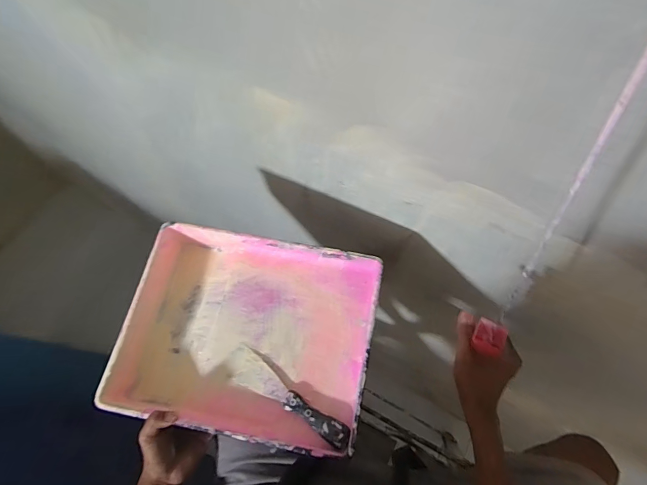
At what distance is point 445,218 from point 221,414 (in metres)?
0.430

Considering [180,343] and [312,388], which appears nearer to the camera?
[312,388]

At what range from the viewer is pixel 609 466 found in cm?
61.1

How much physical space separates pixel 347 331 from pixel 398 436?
229 mm

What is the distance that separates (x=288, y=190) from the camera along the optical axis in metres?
0.822

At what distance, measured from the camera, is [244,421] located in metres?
0.536

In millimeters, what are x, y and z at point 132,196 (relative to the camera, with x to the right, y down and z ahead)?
(-869, -209, 1735)

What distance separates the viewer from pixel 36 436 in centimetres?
137.0

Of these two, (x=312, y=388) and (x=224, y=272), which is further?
(x=224, y=272)

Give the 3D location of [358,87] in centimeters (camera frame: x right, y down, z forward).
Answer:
(4.2, -18.4, 45.2)

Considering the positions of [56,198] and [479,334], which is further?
[56,198]

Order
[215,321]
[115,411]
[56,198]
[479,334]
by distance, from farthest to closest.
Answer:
1. [56,198]
2. [215,321]
3. [115,411]
4. [479,334]

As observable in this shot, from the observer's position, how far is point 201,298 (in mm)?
641

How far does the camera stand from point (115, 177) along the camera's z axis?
167.4 cm

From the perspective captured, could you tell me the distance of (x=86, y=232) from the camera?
68.09 inches

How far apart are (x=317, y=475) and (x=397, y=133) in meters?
0.444

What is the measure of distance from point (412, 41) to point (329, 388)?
0.446 meters

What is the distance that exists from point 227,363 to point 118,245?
1.480 m

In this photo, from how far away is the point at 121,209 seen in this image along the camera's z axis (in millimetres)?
1735

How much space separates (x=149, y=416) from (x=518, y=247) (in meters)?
0.539

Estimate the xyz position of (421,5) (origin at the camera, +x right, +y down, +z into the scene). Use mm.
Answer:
(96, -233, 374)

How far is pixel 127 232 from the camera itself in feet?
5.862

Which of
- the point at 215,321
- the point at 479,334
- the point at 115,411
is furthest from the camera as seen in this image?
the point at 215,321
